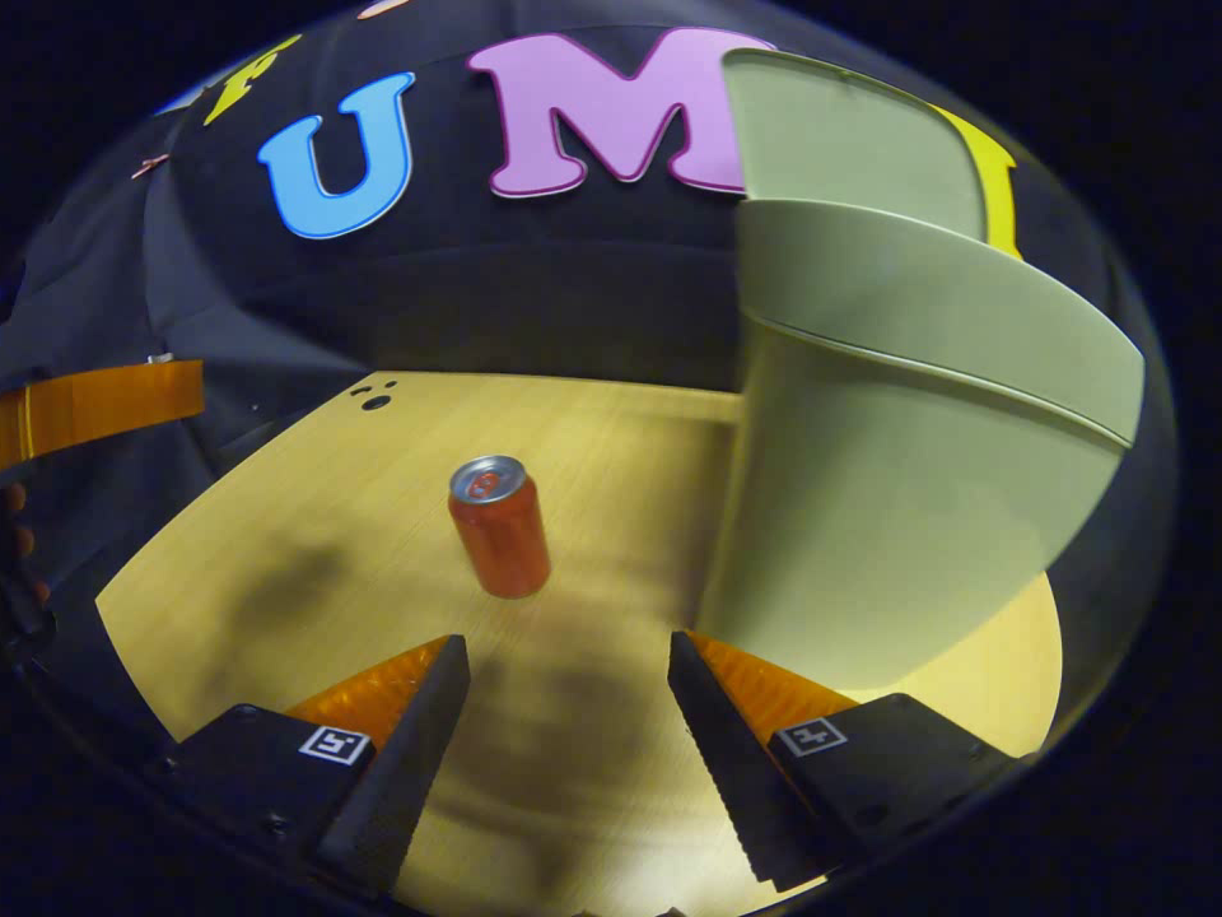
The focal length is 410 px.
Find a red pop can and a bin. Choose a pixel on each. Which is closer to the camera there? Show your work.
Red pop can: pixel (502, 526), depth: about 26.3 cm
Bin: pixel (892, 483), depth: about 9.5 cm
Depths: 9.5 < 26.3
Closer: bin
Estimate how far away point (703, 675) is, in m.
0.107
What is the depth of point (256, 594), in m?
0.321
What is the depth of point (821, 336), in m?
0.082
